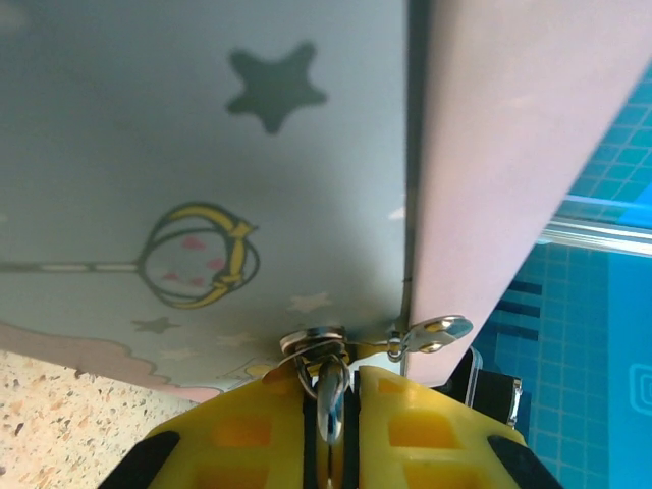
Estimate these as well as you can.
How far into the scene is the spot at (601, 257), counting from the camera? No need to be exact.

73 cm

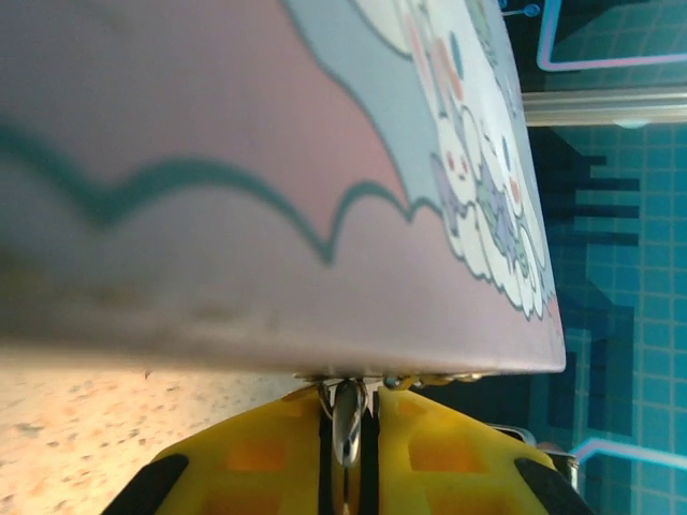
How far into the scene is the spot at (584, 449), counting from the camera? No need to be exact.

57 cm

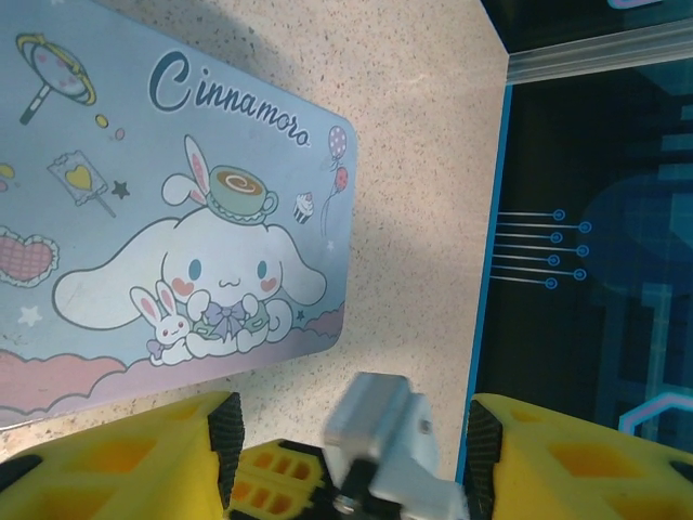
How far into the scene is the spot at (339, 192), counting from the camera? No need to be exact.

23 cm

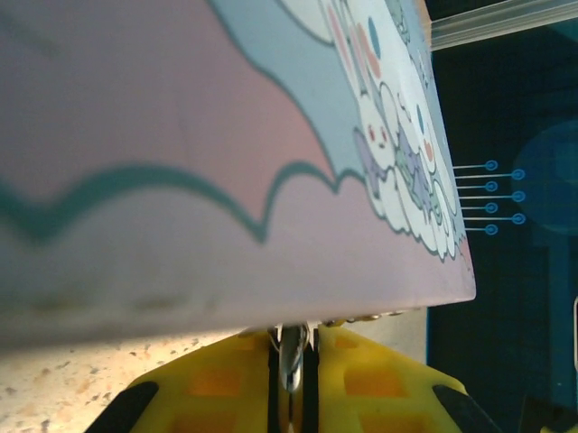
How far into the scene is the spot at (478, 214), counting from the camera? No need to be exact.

60 cm

